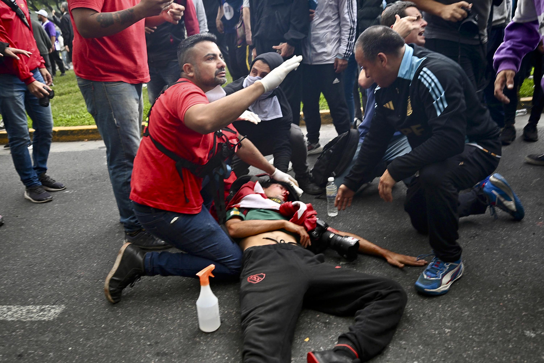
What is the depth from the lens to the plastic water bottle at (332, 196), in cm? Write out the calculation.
Edges: (331, 176), (332, 216)
Physical size parallel to the image plane ≈ 34.8 cm
Size in the image = √((332 − 331)² + (216 − 176)²) = 40 px
Focal length ≈ 450 px
Distance from the camera = focal length × physical size ÷ size in the image = 450 × 34.8 ÷ 40 = 391.5 cm
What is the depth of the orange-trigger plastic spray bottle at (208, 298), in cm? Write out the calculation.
Edges: (204, 268), (211, 332)
Physical size parallel to the image plane ≈ 32.7 cm
Size in the image = √((211 − 204)² + (332 − 268)²) = 64 px
Distance from the camera = focal length × physical size ÷ size in the image = 450 × 32.7 ÷ 64 = 229.9 cm
